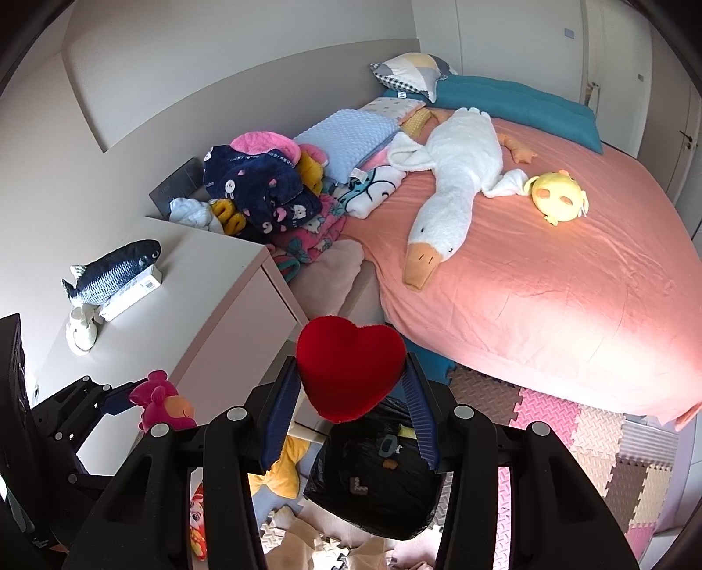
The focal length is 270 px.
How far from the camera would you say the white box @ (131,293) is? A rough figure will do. About 32 centimeters from the camera.
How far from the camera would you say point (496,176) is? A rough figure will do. About 72 centimeters from the camera.
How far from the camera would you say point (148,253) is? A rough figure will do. About 33 centimeters from the camera.
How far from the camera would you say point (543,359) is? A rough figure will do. About 62 centimeters from the camera.
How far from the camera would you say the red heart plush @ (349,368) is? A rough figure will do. About 10 centimeters from the camera.
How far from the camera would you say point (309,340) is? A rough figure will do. About 11 centimeters from the camera.
